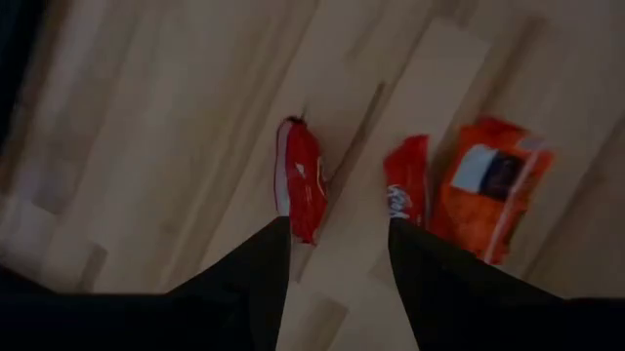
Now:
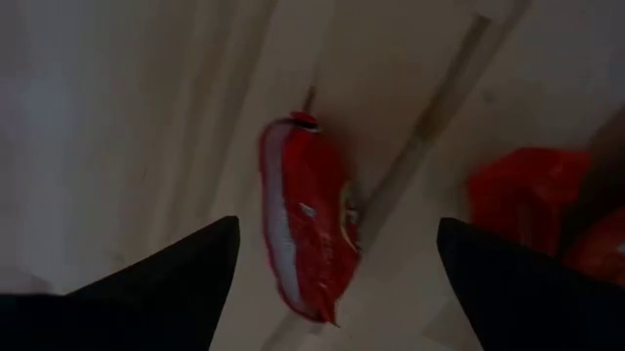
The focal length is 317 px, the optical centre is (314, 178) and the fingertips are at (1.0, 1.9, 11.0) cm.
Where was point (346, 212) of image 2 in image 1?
[320, 173]
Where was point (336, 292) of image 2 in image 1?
[314, 224]
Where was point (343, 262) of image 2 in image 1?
[317, 204]
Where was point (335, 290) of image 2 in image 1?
[313, 223]
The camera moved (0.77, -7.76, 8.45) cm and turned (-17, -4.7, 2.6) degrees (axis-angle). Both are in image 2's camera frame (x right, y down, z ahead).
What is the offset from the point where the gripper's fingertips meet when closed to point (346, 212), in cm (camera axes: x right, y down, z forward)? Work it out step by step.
Same point in image 1: (320, 173)
Lens distortion: small
Without the rotation = (320, 173) rotated by (17, 4.7, -2.6) degrees = (345, 74)
Disparity in y = 74 - 212 = -138 px
Pixels from centre = 74 - 178 = -104 px
Depth = (focal length * move down - pixels from centre * move ahead) / disparity = (317 * (-7.76) - (-104) * 8.45) / (-138) = (-2459.92 - (-878.8)) / (-138) = -1581.12 / (-138) = 11.5 cm
Right of the camera = (x - centre x) * depth / focal length = (346 - 314) * 11.5 / 317 = 1.2 cm
Down from the camera = (y - centre y) * depth / focal length = (212 - 178) * 11.5 / 317 = 1.2 cm
From the fingertips = (right, down, depth) - fingertips = (1.2, 1.2, 11.5) - (1.0, 1.9, 11.0) = (0.2, -0.7, 0.5) cm
Would the fingertips close on that exact spot? maybe
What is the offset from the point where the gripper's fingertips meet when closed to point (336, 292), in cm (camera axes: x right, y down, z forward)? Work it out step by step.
Same point in image 1: (314, 224)
Lens distortion: small
Without the rotation = (314, 224) rotated by (17, 4.7, -2.6) degrees = (340, 129)
Disparity in y = 129 - 292 = -163 px
Pixels from centre = 129 - 178 = -49 px
Depth = (focal length * move down - pixels from centre * move ahead) / disparity = (317 * (-7.76) - (-49) * 8.45) / (-163) = (-2459.92 - (-414.05)) / (-163) = -2045.87 / (-163) = 12.6 cm
Right of the camera = (x - centre x) * depth / focal length = (336 - 314) * 12.6 / 317 = 0.9 cm
Down from the camera = (y - centre y) * depth / focal length = (292 - 178) * 12.6 / 317 = 4.5 cm
From the fingertips = (right, down, depth) - fingertips = (0.9, 4.5, 12.6) - (1.0, 1.9, 11.0) = (-0.1, 2.6, 1.6) cm
Would the fingertips close on that exact spot? no
